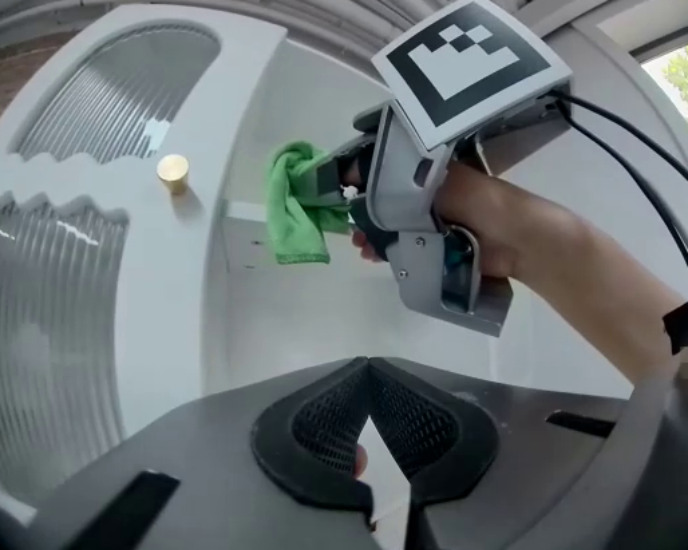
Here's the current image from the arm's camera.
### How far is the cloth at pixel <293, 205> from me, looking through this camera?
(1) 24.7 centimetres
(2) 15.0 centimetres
(2) 15.0 centimetres

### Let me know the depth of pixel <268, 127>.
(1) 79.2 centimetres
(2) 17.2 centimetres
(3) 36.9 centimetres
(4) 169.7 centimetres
(3) 36.9 centimetres

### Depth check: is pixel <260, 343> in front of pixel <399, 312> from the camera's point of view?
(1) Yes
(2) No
(1) Yes

